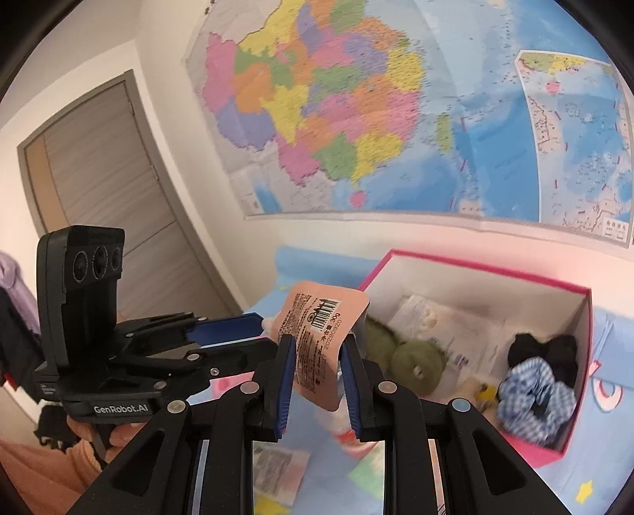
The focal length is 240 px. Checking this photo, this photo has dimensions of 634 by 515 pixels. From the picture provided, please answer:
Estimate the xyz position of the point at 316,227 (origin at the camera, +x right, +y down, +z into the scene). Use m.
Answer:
(-0.007, -0.108, 0.512)

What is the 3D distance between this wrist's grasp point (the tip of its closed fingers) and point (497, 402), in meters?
0.21

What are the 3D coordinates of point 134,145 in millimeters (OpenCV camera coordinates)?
(-1049, -763, 936)

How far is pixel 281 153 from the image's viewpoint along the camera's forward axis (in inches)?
17.27

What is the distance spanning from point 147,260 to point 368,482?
4.752 ft

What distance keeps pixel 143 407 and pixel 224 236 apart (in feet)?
3.72

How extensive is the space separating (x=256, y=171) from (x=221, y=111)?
21.3 cm

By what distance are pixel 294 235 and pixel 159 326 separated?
47.1cm

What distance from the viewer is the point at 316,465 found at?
0.724ft

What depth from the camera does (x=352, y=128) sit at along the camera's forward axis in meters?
0.29

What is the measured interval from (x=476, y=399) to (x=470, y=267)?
15.2 cm

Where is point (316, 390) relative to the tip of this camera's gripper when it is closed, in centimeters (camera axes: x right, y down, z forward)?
(-0.2, 2.3, -0.7)

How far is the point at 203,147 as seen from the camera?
714 millimetres

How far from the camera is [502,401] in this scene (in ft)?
0.47

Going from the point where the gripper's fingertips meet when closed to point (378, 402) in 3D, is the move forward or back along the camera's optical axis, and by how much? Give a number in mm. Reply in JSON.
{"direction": "back", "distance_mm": 54}

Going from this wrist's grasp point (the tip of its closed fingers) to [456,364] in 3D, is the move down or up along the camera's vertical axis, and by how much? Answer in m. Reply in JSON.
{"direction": "down", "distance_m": 0.065}

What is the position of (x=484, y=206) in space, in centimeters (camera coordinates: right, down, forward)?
(19.2, -8.4, 22.7)

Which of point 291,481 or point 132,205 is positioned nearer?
point 291,481

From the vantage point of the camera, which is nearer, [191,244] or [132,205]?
[132,205]

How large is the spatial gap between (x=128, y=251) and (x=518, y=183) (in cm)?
155.0

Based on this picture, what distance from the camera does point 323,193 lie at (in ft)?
1.40

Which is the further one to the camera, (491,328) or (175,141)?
(175,141)

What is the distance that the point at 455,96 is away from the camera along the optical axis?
17.0cm

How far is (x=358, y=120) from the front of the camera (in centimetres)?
27.7

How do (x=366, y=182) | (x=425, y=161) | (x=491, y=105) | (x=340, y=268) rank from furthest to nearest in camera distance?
(x=340, y=268) > (x=366, y=182) > (x=425, y=161) > (x=491, y=105)

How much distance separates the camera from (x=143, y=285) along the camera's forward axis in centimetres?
114.5

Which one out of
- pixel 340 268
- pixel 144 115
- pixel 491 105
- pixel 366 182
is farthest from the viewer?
pixel 144 115
